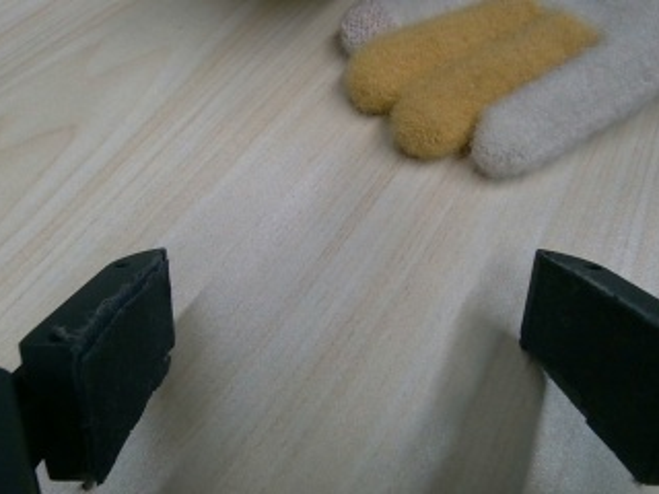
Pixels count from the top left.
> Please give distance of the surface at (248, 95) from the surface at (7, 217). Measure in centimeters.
7.6 cm
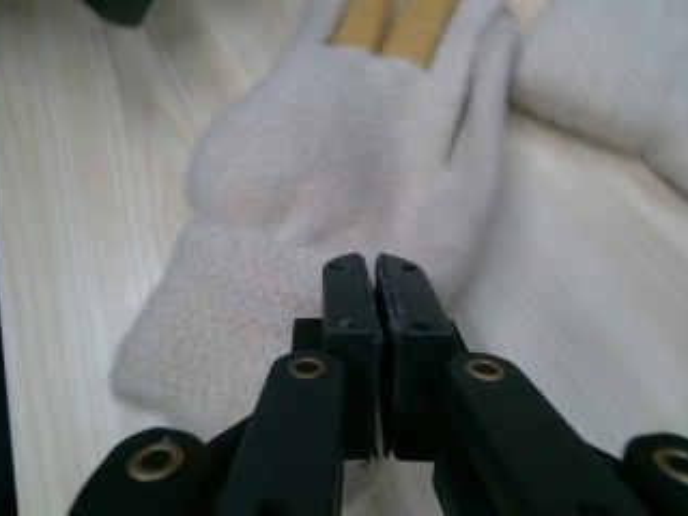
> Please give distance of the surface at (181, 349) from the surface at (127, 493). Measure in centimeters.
6.0 cm
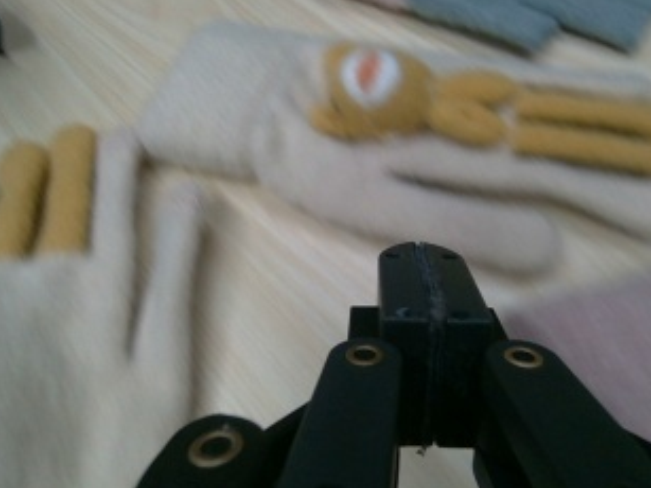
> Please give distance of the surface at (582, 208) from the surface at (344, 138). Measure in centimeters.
8.8 cm
